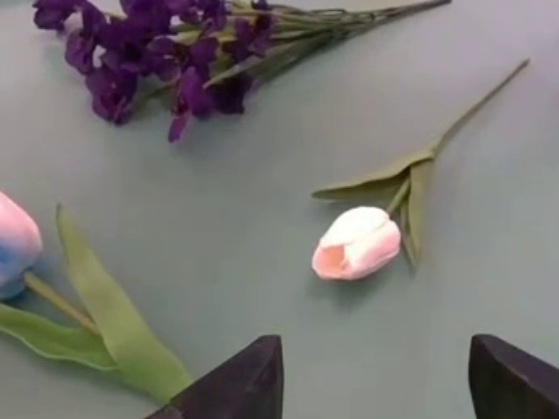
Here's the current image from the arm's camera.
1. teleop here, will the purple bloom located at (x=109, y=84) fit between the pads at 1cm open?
no
